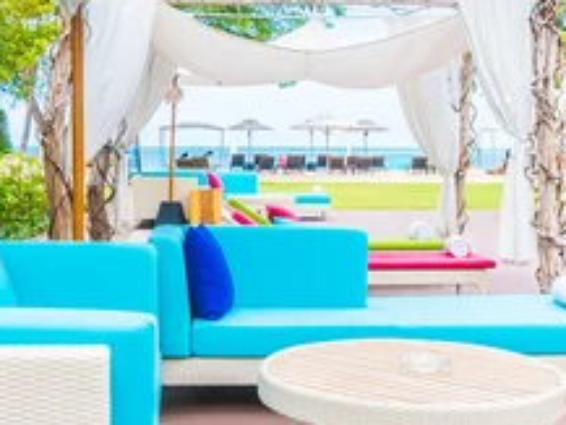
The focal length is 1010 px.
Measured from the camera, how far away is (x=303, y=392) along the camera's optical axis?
9.85 feet

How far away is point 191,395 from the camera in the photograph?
463 cm

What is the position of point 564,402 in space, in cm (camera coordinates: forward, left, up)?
(310, -86, -59)

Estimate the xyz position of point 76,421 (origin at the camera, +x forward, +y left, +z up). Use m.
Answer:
(1.92, 0.40, -0.40)

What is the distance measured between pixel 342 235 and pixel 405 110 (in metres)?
6.11

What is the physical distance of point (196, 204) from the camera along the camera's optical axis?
32.3 ft

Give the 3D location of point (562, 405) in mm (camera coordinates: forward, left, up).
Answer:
(3083, -848, -590)

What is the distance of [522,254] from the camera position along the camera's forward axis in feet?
26.8

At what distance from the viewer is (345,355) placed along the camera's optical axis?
11.8 feet

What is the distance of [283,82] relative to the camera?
1026cm

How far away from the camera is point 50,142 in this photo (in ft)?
17.8

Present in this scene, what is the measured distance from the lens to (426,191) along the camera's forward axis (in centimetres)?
2292

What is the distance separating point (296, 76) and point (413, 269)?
134 inches

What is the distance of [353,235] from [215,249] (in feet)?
2.86

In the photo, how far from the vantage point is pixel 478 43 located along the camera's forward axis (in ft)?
23.3

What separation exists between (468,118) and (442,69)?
614mm

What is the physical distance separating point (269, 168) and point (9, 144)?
8.18 m
